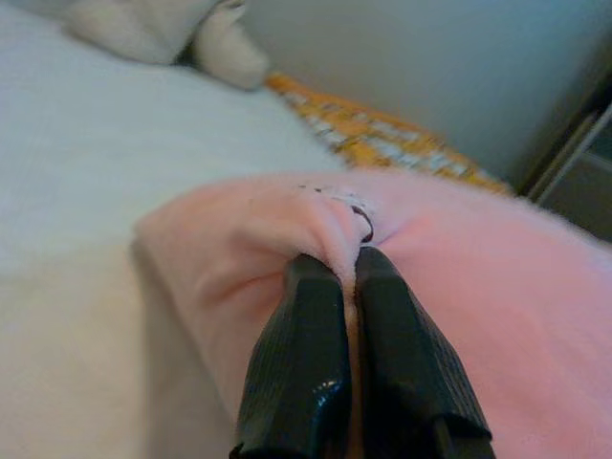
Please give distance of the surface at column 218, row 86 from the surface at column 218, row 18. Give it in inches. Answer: Roughly 6 in.
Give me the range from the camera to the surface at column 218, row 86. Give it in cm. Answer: Roughly 96 cm.
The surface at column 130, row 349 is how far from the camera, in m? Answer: Roughly 0.27 m.
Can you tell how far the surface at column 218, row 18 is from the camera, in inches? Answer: Roughly 37 in.
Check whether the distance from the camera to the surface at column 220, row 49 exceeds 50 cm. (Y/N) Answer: Y.
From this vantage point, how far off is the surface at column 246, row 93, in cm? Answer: Roughly 100 cm.
